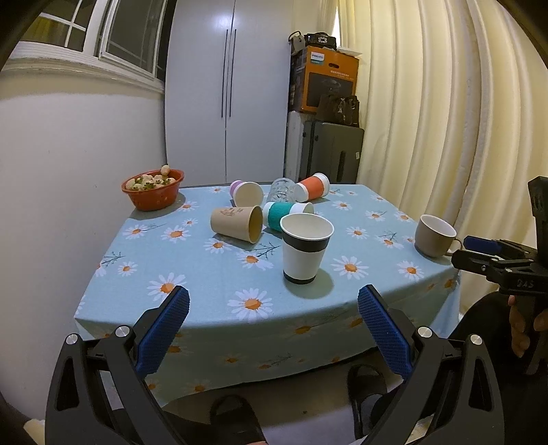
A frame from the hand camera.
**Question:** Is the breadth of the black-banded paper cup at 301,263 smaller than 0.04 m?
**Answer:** no

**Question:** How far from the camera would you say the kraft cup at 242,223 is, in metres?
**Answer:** Looks like 0.367 m.

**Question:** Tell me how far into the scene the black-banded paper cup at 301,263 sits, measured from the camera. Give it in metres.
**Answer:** The black-banded paper cup at 301,263 sits about 0.290 m away.

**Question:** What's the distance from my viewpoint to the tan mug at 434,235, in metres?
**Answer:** The camera is 0.349 m from the tan mug at 434,235.

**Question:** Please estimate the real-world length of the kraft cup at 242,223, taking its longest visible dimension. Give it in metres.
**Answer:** I'd say 0.102 m.

